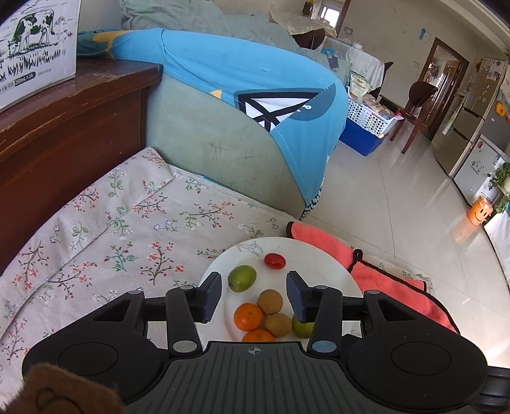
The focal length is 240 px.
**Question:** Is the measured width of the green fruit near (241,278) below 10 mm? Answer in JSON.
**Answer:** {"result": false}

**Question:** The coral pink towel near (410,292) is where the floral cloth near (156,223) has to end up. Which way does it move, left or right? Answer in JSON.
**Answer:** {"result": "right"}

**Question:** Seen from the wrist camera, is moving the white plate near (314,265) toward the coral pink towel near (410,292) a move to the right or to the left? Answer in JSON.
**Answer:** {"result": "right"}

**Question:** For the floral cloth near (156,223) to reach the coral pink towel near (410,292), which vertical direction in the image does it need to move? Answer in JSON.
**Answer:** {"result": "down"}

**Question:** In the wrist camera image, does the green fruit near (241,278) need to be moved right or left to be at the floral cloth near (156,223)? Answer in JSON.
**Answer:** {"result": "left"}

